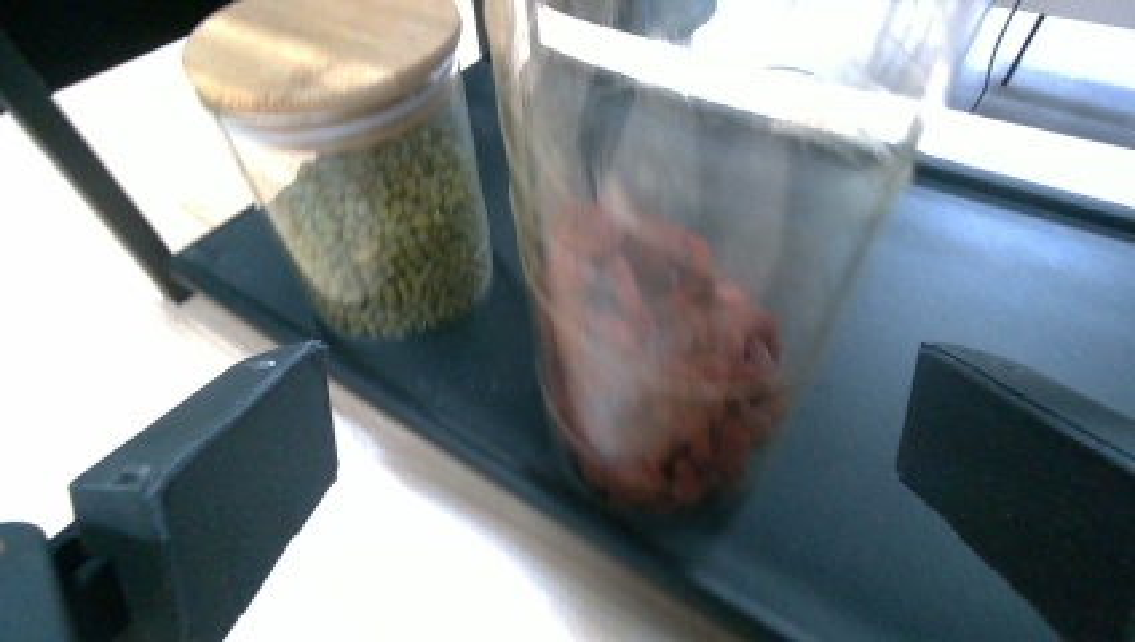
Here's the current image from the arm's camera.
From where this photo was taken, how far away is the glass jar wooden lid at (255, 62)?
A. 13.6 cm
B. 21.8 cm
A. 13.6 cm
